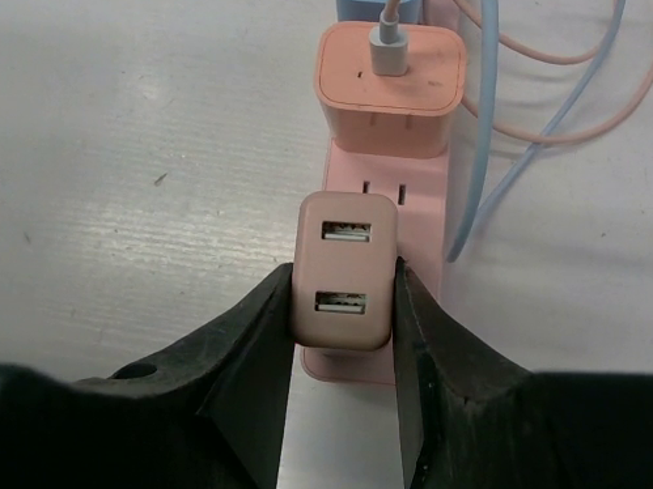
How far is point <373, 209> from me, looking through this camera? (Unit: centimetres) Just the number. 13.1
Could you tell me how far apart point <257, 30> and point <355, 398> really are? (Unit: centimetres) Just the number. 16.5
From the camera's viewpoint, is point <257, 30> closer in than point <388, 472>? (Y/N) N
Measure the straight-line distance from point <572, 28> to point <516, 296>. (Unit: centimetres) Just the number. 12.5
Distance of point <516, 296> from the lens? (Unit: centimetres) Just the number. 19.2
How far is point <355, 398> from me, looking through this camera? (Unit: centimetres) Just the number. 19.0
Where along the depth axis is point <572, 28>, counting from the camera? (Unit: centimetres) Just the number. 21.7
For this image, determine the depth of point <518, 105>. (Unit: centimetres) Just the number. 21.1
